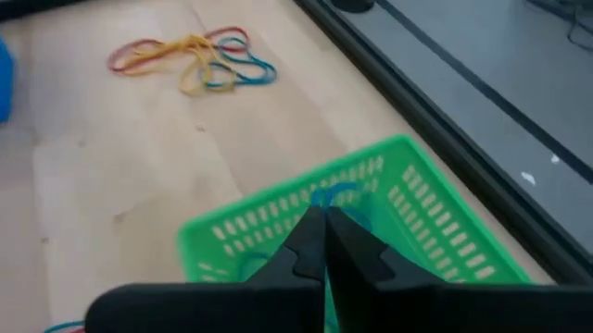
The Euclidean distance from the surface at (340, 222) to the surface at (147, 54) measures 317 mm.
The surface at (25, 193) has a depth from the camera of 234 mm.
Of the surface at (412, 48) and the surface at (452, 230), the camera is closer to the surface at (452, 230).
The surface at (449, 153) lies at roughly 243 mm from the camera.
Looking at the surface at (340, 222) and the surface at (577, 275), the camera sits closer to the surface at (340, 222).
